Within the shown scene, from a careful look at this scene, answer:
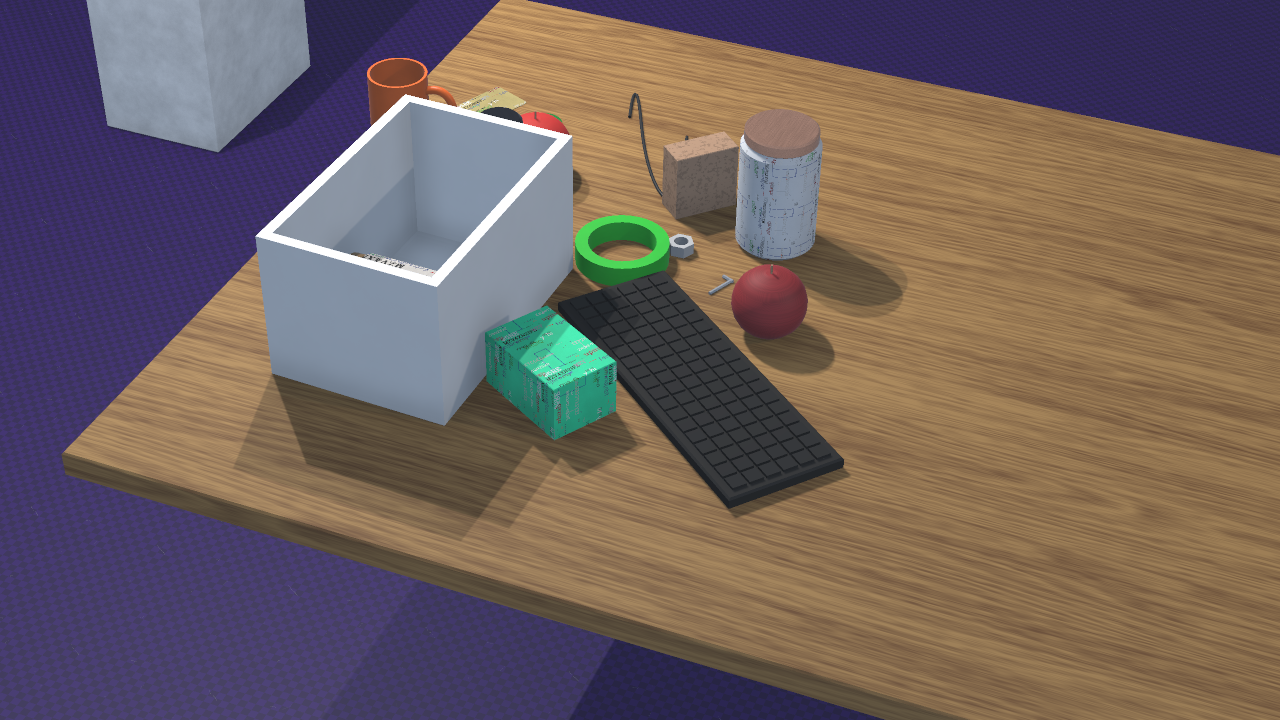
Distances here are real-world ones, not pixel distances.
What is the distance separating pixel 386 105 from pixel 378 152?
0.228 meters

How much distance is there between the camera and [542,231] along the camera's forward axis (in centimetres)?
213.1

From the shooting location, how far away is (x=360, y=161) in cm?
212.0

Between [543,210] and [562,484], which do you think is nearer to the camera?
[562,484]

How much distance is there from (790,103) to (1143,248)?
0.489 metres

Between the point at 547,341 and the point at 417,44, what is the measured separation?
2.196 m

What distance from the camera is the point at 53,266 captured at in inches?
136.93

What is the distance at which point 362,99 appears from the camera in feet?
12.905

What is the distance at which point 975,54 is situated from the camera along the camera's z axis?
411.2 cm

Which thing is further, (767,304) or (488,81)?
(488,81)

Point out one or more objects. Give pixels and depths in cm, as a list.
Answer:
- nut (681, 246): 225.6 cm

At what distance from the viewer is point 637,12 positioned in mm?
4229

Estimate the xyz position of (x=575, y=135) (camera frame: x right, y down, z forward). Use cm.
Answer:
(-7.8, -27.2, 246.3)

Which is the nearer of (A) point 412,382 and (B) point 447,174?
(A) point 412,382

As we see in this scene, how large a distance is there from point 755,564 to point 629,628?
138 mm

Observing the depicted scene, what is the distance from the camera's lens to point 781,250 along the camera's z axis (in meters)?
2.245

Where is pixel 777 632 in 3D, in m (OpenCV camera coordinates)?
(0.122, 0.242, 1.806)

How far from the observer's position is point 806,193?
87.04 inches
